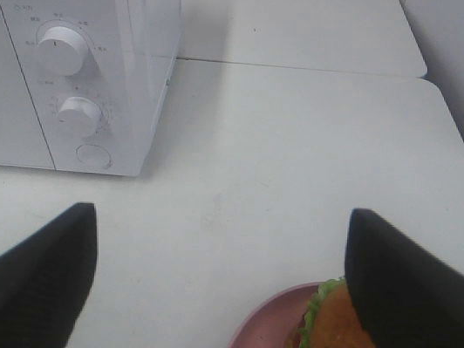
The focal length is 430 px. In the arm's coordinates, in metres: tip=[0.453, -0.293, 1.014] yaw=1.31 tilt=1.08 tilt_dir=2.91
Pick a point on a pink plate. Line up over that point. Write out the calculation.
Pink plate: at (272, 315)
Where the gripper would land: below the image
Offset right in the image ~ 0.031 m
Offset up in the image ~ 0.064 m
Image right, in the arm's axes = (cos(yaw), sin(yaw)) = (cos(1.31), sin(1.31)) = (0.258, 0.966)
Image up, in the arm's axes = (-sin(yaw), cos(yaw)) = (-0.966, 0.258)
Move = offset right * image right + offset up * image up = 0.031 * (0.258, 0.966) + 0.064 * (-0.966, 0.258) = (-0.054, 0.046) m
Target = tip + move = (0.453, -0.293) + (-0.054, 0.046) = (0.399, -0.247) m
Length of the move = sqrt((-0.054)**2 + 0.046**2) = 0.071 m
Lined up already (within 0.02 m)? 0.071 >= 0.02, so no
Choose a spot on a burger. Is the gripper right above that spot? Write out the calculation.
Burger: at (340, 326)
Where the gripper would land: below the image
Offset right in the image ~ 0.070 m
Offset up in the image ~ 0.034 m
Image right, in the arm's axes = (cos(yaw), sin(yaw)) = (cos(1.31), sin(1.31)) = (0.258, 0.966)
Image up, in the arm's axes = (-sin(yaw), cos(yaw)) = (-0.966, 0.258)
Move = offset right * image right + offset up * image up = 0.070 * (0.258, 0.966) + 0.034 * (-0.966, 0.258) = (-0.015, 0.076) m
Target = tip + move = (0.453, -0.293) + (-0.015, 0.076) = (0.438, -0.217) m
Length of the move = sqrt((-0.015)**2 + 0.076**2) = 0.077 m
Lined up (within 0.02 m)? 0.077 >= 0.02, so no
